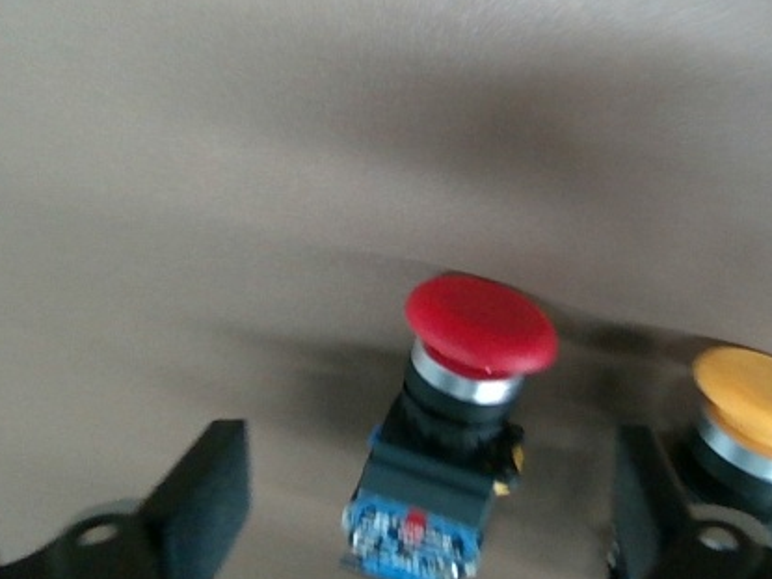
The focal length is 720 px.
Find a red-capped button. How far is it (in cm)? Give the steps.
Position in the image: (449, 457)
Edge pixels: (385, 416), (524, 458)
Size in the image = sqrt((524 - 385)**2 + (458 - 416)**2) = 145 px
Physical size ~ 3.7 cm
Distance = focal length * physical size / size in the image = 720 * 3.7 / 145 = 18.4 cm
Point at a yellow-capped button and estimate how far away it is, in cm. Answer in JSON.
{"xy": [769, 425], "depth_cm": 16.7}
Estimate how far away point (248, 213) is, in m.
0.199
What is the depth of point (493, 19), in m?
0.181
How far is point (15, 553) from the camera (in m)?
0.232
